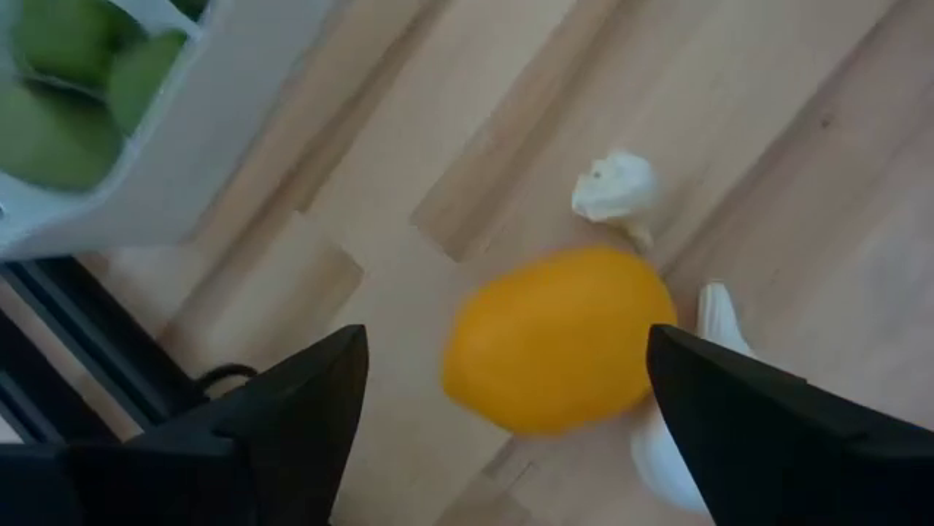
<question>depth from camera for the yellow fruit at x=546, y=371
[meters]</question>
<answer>Roughly 0.146 m.</answer>
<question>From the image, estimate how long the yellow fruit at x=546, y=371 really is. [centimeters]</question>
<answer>It's 8.0 cm long.</answer>
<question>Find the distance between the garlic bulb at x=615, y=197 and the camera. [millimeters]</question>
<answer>I'd say 161 mm.</answer>
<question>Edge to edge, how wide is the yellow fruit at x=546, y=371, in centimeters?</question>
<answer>That'd be about 5.3 cm.</answer>
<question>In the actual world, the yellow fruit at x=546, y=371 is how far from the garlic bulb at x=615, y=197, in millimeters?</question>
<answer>It comes to 63 mm.</answer>
